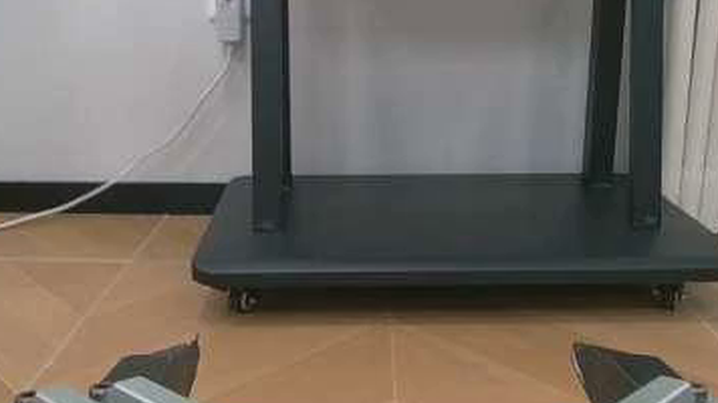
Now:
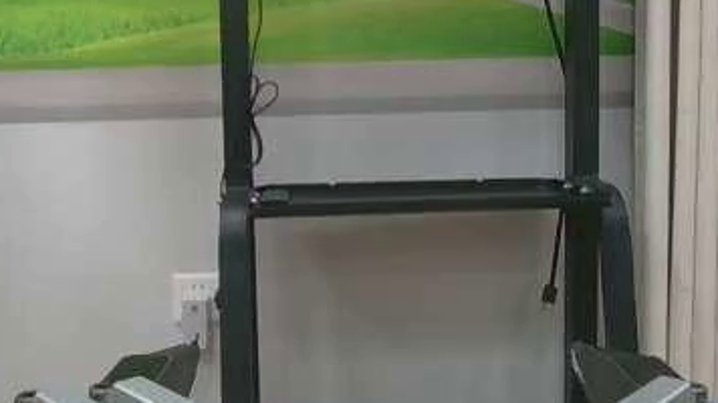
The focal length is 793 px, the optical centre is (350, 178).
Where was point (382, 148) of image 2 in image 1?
out of view
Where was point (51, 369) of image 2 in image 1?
[92, 63]
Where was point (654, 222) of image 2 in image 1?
out of view
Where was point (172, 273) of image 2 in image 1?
out of view
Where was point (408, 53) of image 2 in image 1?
out of view
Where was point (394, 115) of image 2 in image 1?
out of view
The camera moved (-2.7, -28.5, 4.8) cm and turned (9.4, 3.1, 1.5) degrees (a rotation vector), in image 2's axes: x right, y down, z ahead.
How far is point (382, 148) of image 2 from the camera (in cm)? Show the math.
Match in image 1: out of view, so can't triangulate
Estimated depth: about 130.3 cm
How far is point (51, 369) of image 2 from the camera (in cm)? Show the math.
Match in image 1: (92, 63)
Lens distortion: small
Without the rotation = (92, 63) rotated by (-9.4, -3.1, -1.5) degrees = (45, 200)
Parallax in y = 200 - 369 = -169 px
Pixels from centre = 200 - 178 = 22 px
Depth = (focal length * move down - pixels from centre * move ahead) / parallax = (793 * (-28.5) - 22 * 4.8) / (-169) = (-22600.5 - 105.6) / (-169) = -22706.1 / (-169) = 134.4 cm
